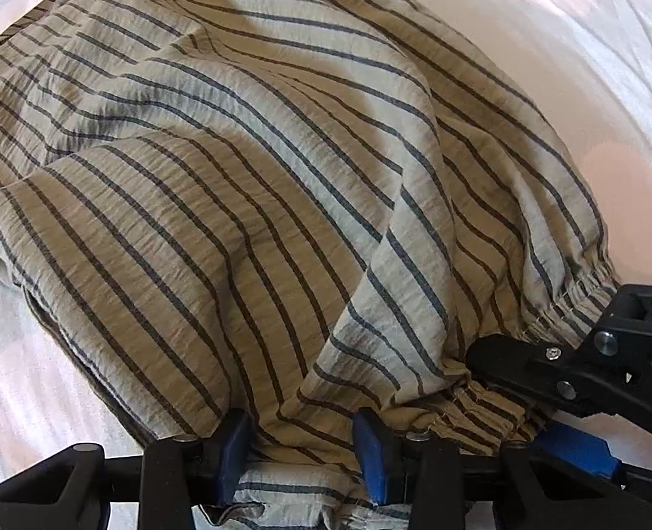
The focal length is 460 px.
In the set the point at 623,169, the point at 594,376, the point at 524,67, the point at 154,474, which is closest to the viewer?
the point at 154,474

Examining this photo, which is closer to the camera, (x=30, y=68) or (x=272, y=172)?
(x=272, y=172)

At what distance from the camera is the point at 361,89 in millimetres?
168

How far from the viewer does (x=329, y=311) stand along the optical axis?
0.15m

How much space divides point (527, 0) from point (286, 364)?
0.908 ft

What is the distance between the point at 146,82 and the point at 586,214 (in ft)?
0.61

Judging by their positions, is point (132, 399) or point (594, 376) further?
point (132, 399)

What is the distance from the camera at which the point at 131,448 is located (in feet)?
0.53

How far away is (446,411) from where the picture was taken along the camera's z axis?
0.14m

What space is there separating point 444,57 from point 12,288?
233mm

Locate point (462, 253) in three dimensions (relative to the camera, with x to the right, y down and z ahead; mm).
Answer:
(49, -5, 157)

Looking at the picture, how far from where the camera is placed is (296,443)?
137 mm

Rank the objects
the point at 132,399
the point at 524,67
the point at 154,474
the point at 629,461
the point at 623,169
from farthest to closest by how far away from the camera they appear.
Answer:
the point at 524,67, the point at 623,169, the point at 629,461, the point at 132,399, the point at 154,474

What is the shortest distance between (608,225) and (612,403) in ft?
0.40

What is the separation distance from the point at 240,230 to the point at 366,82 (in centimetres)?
7.6

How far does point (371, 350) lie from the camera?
0.14m

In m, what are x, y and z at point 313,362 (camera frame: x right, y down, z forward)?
(-0.004, 0.033, 0.150)

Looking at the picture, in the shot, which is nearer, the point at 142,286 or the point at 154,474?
the point at 154,474

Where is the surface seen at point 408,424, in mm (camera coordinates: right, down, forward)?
(28, 53, 144)

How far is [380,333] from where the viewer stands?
13.8 cm

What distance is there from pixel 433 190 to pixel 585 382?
74 millimetres

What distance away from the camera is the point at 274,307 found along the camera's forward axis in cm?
15.4

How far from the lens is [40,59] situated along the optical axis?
0.21m
